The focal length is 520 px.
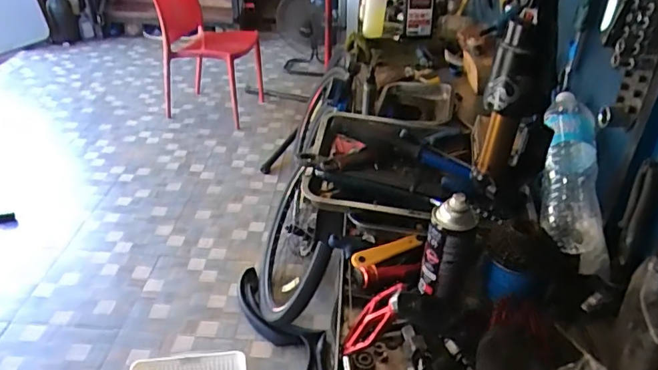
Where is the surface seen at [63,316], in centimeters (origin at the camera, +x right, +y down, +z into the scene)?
(-94.9, 46.8, 186.9)

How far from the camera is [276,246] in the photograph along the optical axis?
2.059 m

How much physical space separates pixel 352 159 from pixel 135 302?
4.271ft

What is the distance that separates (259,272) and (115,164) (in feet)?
3.605

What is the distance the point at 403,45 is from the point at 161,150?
159.7 cm

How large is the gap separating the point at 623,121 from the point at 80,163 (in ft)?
8.424

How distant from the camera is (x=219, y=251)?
84.62 inches

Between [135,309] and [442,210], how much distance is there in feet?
4.937

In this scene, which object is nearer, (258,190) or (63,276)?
(63,276)

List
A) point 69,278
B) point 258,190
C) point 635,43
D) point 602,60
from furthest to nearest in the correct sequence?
point 258,190 > point 69,278 > point 602,60 > point 635,43

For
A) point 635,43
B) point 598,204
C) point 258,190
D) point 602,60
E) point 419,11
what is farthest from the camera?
point 258,190

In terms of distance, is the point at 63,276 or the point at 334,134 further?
the point at 63,276

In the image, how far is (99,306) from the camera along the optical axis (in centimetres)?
189.4

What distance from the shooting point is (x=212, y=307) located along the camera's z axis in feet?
6.397

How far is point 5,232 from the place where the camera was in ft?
7.477

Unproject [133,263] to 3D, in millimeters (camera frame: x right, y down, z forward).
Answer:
(-788, 316, 2107)

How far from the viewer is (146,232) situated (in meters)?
2.273

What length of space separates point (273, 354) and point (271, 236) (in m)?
0.622

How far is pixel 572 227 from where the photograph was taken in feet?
2.648

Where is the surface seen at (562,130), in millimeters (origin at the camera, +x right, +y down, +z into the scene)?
(397, -93, 890)

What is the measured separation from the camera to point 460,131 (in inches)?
40.38

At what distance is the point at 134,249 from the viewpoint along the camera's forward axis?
2184mm
